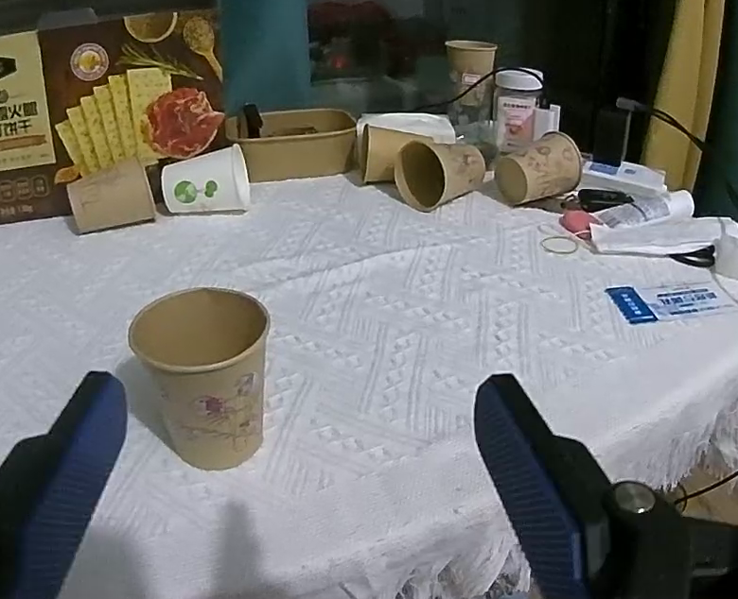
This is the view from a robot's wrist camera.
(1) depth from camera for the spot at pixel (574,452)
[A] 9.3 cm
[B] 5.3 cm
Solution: [A]
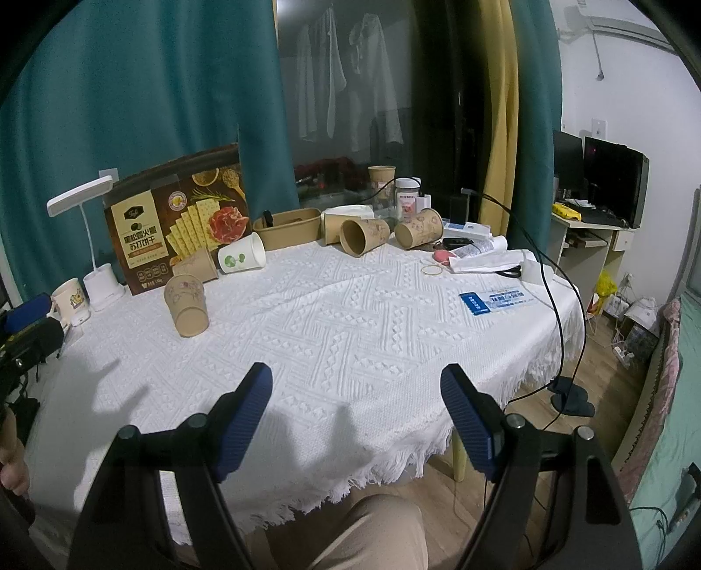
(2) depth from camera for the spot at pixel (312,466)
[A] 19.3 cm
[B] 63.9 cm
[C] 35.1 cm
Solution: [A]
